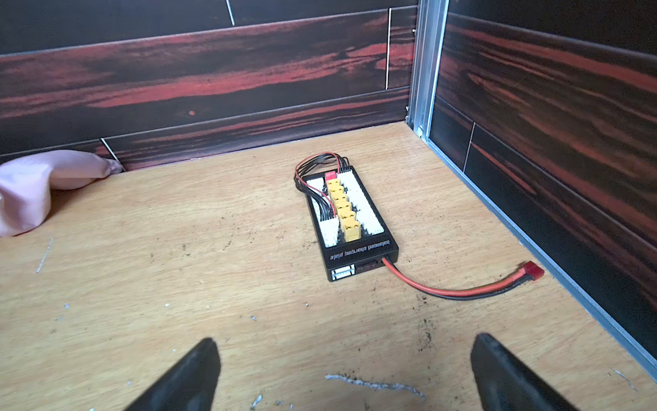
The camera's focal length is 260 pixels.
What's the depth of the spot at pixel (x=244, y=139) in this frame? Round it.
45cm
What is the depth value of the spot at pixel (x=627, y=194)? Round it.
19cm
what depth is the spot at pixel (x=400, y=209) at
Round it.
29cm
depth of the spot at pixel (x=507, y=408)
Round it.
7cm
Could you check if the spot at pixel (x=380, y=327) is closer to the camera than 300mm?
Yes
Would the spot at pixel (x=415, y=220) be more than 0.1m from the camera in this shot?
Yes
